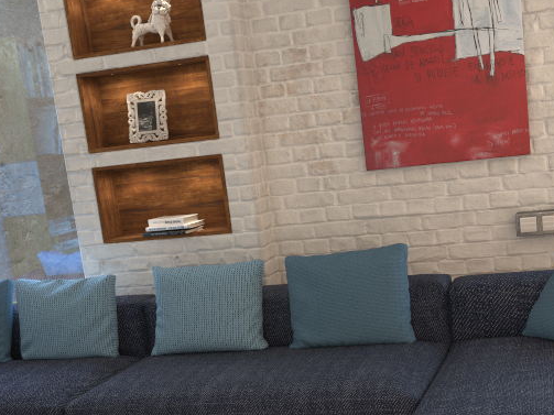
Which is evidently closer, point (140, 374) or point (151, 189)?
point (140, 374)

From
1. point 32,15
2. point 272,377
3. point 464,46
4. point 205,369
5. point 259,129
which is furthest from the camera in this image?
point 32,15

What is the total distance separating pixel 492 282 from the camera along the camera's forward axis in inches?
157

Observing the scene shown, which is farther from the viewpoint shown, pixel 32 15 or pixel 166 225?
pixel 32 15

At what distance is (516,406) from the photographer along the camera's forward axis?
9.62 feet

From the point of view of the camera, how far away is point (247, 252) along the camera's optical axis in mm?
4579

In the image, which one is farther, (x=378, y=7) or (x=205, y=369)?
(x=378, y=7)

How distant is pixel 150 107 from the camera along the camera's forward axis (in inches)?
187

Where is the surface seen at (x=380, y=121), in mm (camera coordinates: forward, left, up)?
(4451, -473, 382)

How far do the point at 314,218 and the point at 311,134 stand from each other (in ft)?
1.29

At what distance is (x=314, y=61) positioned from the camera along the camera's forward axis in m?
4.55

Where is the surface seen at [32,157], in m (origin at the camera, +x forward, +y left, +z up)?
(5.19, 1.28, 0.25)

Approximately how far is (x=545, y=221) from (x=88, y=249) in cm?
221

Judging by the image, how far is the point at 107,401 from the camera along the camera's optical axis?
12.2 ft

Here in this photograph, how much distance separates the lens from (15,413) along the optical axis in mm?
3825

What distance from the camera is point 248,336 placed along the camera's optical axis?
4121mm

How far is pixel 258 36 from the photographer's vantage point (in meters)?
4.63

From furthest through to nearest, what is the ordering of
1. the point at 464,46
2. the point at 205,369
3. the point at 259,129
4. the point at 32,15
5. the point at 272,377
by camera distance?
the point at 32,15
the point at 259,129
the point at 464,46
the point at 205,369
the point at 272,377

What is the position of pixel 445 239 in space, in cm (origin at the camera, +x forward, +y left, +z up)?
(445, -78, -15)

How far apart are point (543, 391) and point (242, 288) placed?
154cm

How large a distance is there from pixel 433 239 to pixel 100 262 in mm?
1649

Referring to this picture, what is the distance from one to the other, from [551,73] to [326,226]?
1.23 m

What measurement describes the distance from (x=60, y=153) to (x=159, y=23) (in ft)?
3.14
